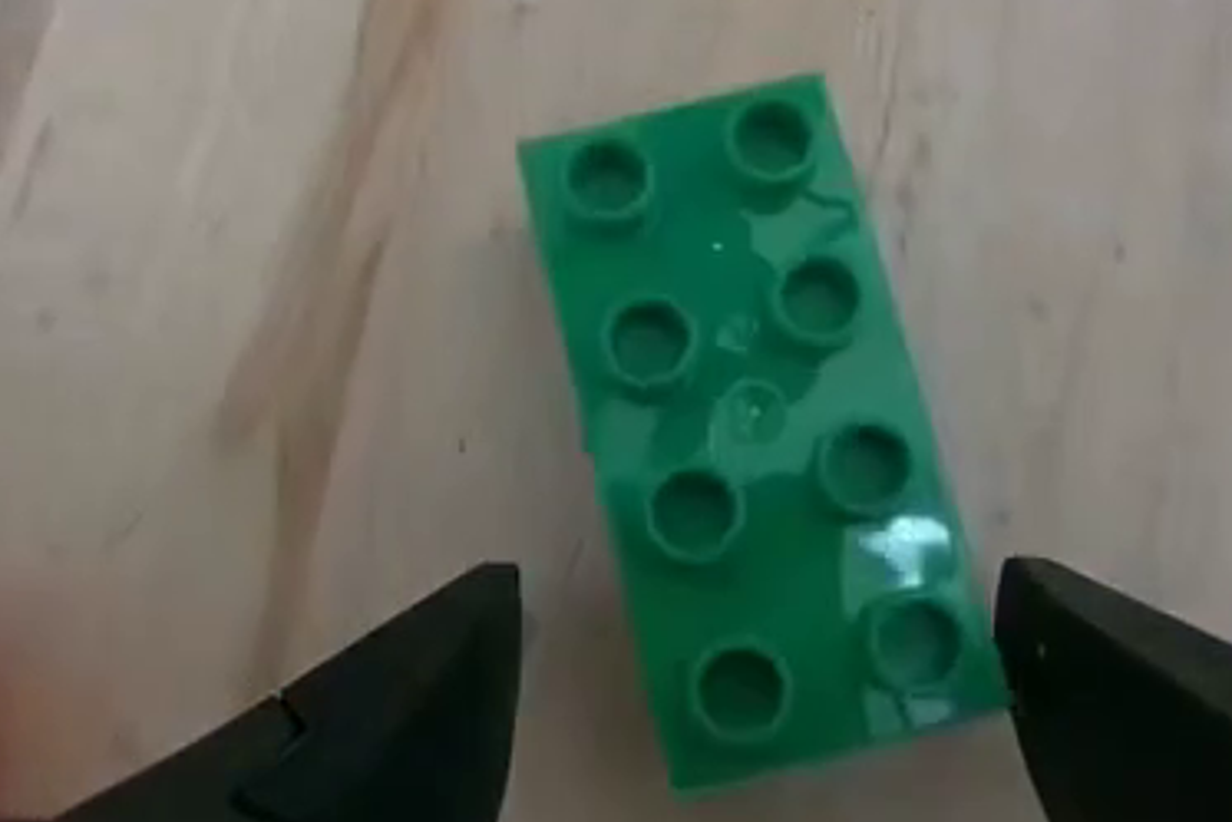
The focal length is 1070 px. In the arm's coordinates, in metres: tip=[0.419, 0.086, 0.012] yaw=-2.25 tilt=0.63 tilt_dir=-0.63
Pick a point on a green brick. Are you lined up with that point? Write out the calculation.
Green brick: at (814, 642)
Where the gripper would land if lowered vertically: (756, 600)
Error right in the image ~ 0.005 m
Error up in the image ~ -0.005 m
Image right, in the arm's axes = (cos(yaw), sin(yaw)) = (cos(-2.25), sin(-2.25)) = (-0.628, -0.778)
Image up, in the arm's axes = (-sin(yaw), cos(yaw)) = (0.778, -0.628)
Move = error right * image right + error up * image up = 0.005 * (-0.628, -0.778) + (-0.005) * (0.778, -0.628) = (-0.007, -0.001) m
Goal = tip + move = (0.419, 0.086) + (-0.007, -0.001) = (0.412, 0.085) m
Length of the move = sqrt((-0.007)**2 + (-0.001)**2) = 0.007 m
Lined up (within 0.02 m)? 0.007 < 0.02, so yes
